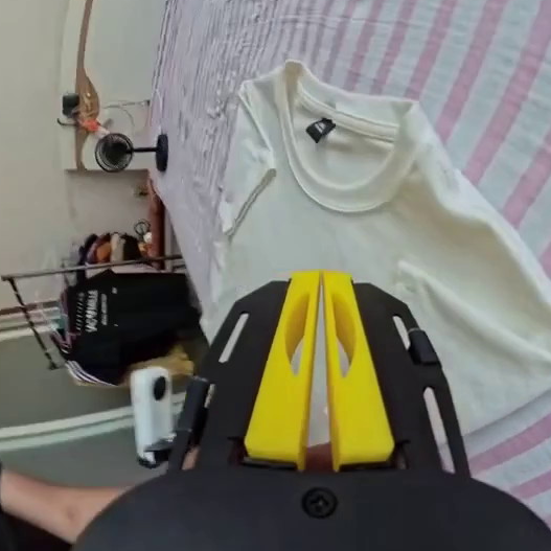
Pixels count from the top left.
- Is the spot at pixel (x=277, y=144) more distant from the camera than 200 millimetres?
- Yes
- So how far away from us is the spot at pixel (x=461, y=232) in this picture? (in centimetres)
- 17.6 centimetres
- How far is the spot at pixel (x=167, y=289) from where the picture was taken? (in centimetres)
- 190.6 centimetres
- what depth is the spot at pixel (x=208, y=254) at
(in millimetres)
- 884 millimetres
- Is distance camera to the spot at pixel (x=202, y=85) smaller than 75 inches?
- Yes
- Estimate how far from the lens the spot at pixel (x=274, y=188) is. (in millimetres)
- 437 millimetres
